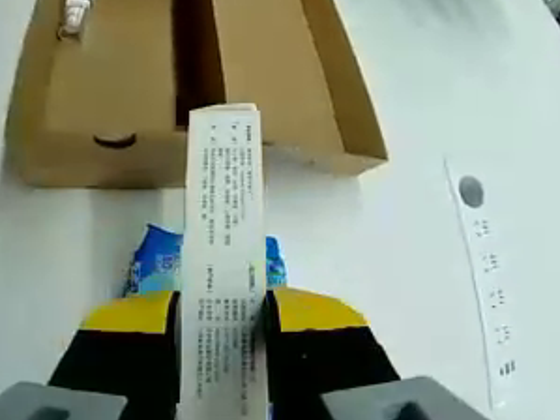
Estimate depth: the spot at (407, 295). Answer: The camera is separated from the spot at (407, 295) by 35.6 cm.
In the actual world, the spot at (128, 257) is how far from the spot at (416, 345)? Answer: The vector from the spot at (128, 257) to the spot at (416, 345) has a length of 26.6 cm.
Estimate how far from the lens the spot at (88, 195) is. Answer: The z-distance from the camera to the spot at (88, 195) is 29.8 cm.
How far apart, point to point, are the spot at (547, 224) and the spot at (407, 295)? Answer: The spot at (547, 224) and the spot at (407, 295) sit about 26.9 cm from each other.
Which lies at the greater depth: the spot at (450, 139) or the spot at (416, 345)? Answer: As for the spot at (450, 139) and the spot at (416, 345), the farther away is the spot at (450, 139).
hey which is further back, the spot at (220, 250) or the spot at (128, 257) Answer: Of the spot at (220, 250) and the spot at (128, 257), the one with the larger depth is the spot at (128, 257).
From this vantage point, how far off is the spot at (547, 224)? Answer: Along the camera's viewing axis, the spot at (547, 224) is 45.4 cm out.
